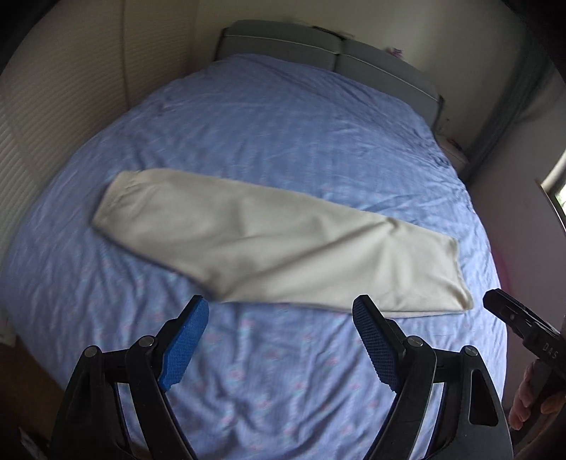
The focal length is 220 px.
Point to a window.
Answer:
(555, 191)

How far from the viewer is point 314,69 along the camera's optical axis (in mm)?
1099

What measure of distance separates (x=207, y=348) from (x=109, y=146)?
688 mm

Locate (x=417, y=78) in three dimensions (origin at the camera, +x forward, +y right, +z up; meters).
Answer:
(1.102, 1.088, 1.279)

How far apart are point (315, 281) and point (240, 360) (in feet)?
0.62

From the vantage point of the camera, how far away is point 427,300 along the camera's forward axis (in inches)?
16.22

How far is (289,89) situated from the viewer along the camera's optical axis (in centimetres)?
91.5

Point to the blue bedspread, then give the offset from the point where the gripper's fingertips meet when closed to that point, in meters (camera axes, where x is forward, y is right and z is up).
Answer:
[283, 141], offset (0.476, 0.008, 0.328)

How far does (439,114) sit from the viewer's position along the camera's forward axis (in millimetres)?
1232

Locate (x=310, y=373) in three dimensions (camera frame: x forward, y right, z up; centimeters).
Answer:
(30.3, 4.9, -21.5)

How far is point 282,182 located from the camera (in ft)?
1.67

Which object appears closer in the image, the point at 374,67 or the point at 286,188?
the point at 286,188

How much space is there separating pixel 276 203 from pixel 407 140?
0.91 meters

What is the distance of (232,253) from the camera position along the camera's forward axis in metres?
0.38

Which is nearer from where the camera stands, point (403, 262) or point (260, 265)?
point (260, 265)

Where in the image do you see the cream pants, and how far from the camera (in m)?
(269, 244), 0.405 m

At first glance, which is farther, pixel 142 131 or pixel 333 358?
pixel 142 131

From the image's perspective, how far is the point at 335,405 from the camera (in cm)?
27.5

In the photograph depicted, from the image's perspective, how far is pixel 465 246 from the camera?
55.2cm

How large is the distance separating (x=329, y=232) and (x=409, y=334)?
28.2 cm
